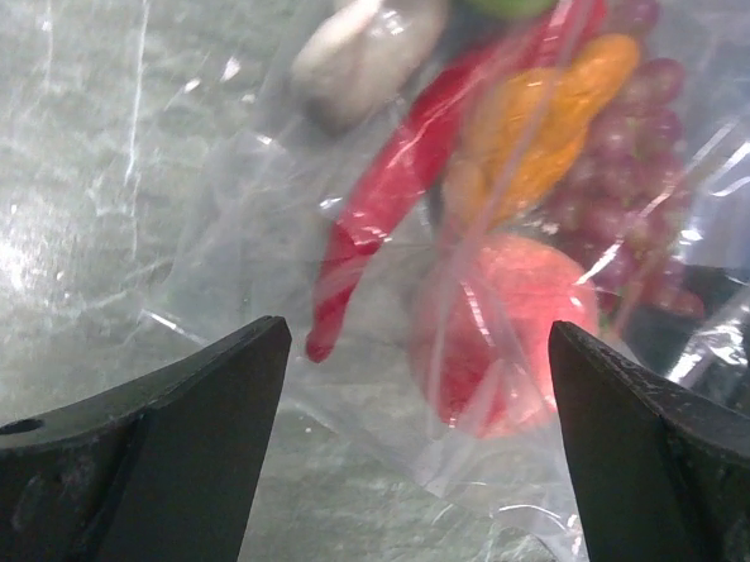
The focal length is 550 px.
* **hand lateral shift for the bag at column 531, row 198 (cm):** 4 right
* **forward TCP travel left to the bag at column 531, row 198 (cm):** 7
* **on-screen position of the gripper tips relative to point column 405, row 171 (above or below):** below
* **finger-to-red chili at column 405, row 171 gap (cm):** 6
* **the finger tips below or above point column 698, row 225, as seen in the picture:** below
